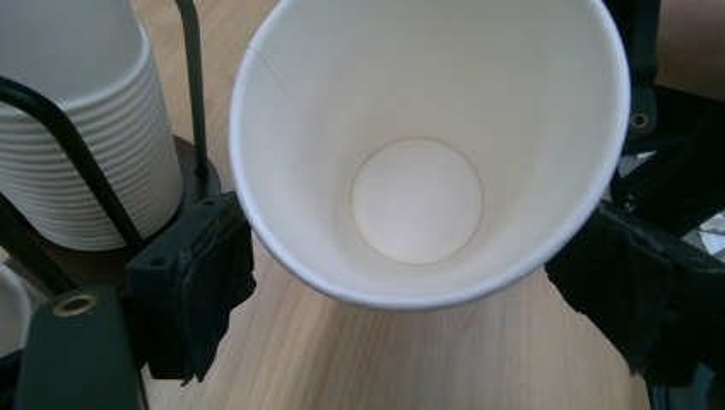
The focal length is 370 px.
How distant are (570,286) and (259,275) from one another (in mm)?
172

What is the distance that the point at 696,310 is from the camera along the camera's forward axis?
62 millimetres

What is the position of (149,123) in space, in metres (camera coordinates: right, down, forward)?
(-0.092, -0.035, 0.160)

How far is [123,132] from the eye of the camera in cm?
14.8

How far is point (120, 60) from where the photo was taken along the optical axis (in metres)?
0.135

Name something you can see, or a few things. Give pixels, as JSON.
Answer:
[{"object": "cup", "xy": [428, 161]}]

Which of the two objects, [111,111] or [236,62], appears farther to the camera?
[236,62]

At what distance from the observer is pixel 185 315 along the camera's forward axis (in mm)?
65

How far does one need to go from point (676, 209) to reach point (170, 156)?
48.6cm

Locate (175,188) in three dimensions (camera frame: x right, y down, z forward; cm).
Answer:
(-10.4, -0.9, 20.6)

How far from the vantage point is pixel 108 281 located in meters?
0.183

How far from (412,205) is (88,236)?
0.537 feet

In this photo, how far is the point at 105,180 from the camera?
0.450 feet

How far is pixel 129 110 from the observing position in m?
0.145

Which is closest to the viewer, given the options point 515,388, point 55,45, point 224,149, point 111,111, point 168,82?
point 55,45

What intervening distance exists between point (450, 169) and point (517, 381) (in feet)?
0.575

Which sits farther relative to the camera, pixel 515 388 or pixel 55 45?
pixel 515 388

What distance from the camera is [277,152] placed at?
8.0 cm
